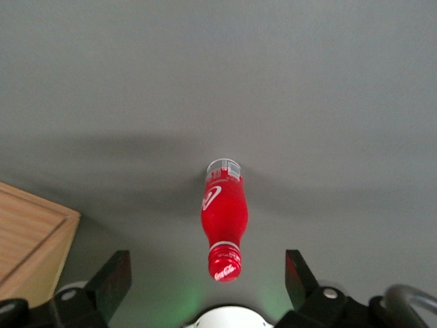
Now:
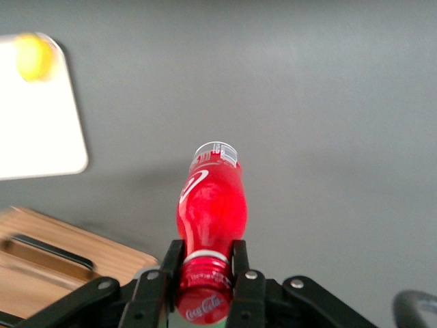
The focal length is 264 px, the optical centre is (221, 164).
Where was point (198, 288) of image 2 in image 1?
moved
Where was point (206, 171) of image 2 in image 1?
moved
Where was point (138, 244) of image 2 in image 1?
[44, 187]
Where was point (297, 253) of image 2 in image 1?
[294, 211]
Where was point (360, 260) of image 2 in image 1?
[387, 226]
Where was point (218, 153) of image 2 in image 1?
moved
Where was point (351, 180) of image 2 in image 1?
[397, 98]
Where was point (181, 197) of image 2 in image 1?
moved
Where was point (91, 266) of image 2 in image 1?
out of view
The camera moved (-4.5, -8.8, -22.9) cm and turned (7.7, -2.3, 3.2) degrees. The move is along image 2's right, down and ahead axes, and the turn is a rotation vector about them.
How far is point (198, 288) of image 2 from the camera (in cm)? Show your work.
Match in image 1: it moved, so can't triangulate
Estimated depth ≈ 11.6 cm
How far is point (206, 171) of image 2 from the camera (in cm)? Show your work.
Match in image 1: it moved, so can't triangulate
Estimated depth ≈ 19.5 cm
